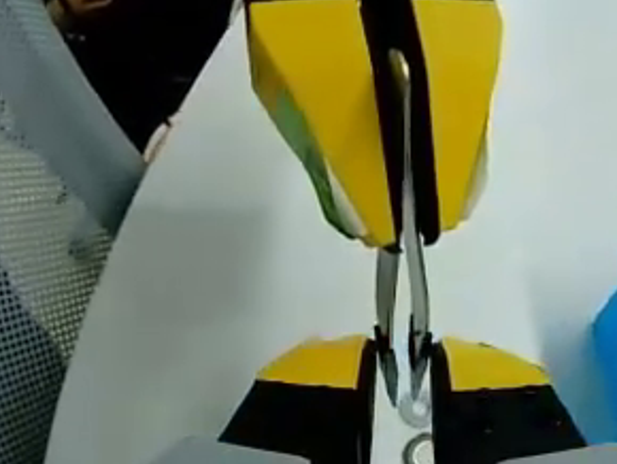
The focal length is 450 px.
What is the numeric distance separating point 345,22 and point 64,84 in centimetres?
19.0

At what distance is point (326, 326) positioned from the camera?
0.615 ft

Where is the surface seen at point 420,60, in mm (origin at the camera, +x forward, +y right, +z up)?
(80, 21, 33)

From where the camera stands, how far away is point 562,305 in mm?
183

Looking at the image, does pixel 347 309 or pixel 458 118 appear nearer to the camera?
pixel 458 118

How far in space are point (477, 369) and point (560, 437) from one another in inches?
1.25

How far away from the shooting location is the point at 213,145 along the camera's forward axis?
0.258m

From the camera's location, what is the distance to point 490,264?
20.0 centimetres

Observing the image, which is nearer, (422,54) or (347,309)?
(422,54)

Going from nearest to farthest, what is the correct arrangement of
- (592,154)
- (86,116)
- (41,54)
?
(41,54) < (86,116) < (592,154)

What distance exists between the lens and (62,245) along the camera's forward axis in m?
0.220

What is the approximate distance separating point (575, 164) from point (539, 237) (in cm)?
6.9

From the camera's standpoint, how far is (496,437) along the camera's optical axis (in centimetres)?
6.9

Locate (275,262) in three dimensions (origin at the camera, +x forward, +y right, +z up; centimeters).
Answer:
(20.8, -1.5, -1.4)

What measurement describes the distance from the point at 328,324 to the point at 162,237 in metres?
0.092

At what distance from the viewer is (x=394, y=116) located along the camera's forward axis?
0.084 meters

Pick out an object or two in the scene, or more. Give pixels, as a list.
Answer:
- tweezers (420, 294)

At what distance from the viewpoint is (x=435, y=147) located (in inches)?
3.10
